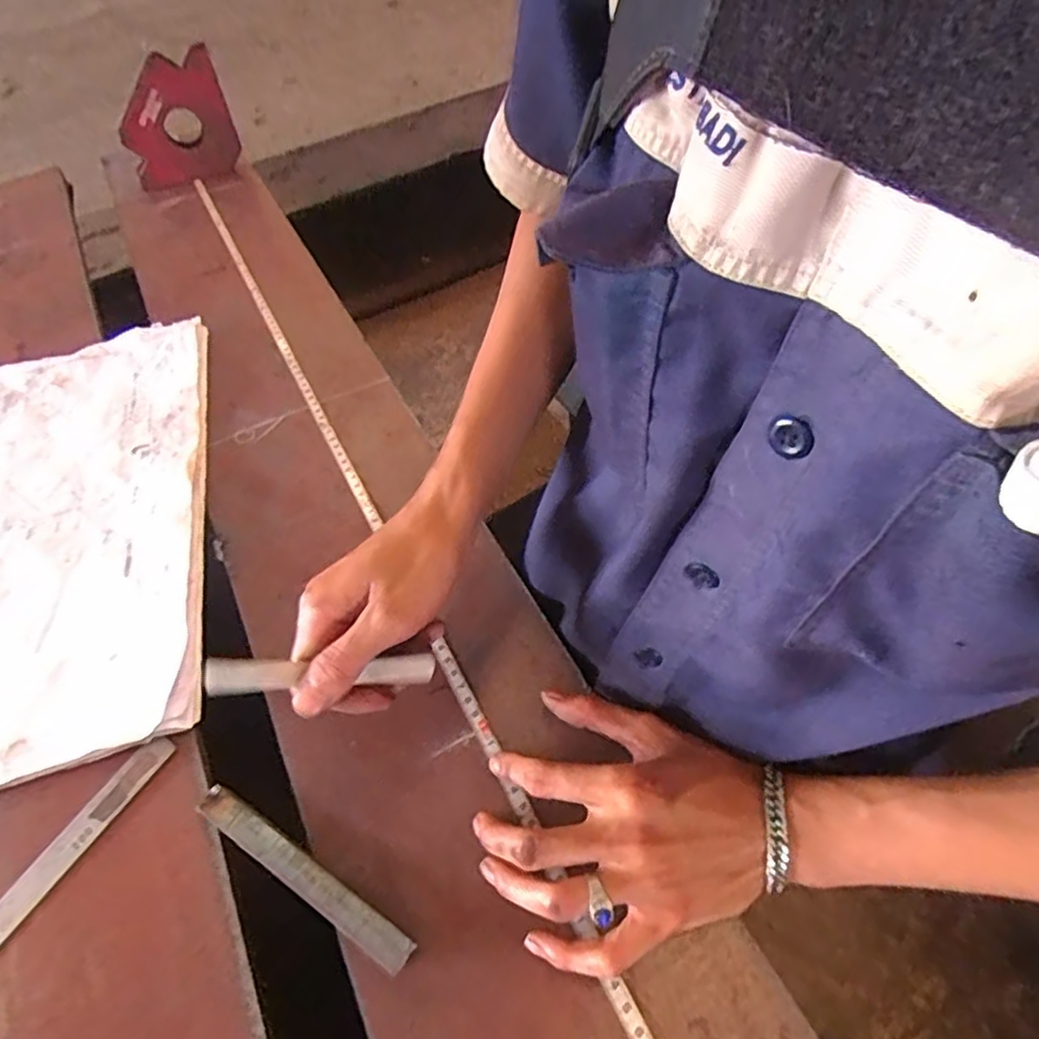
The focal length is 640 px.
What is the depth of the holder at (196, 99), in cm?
80.8
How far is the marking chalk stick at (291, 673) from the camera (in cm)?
32.4
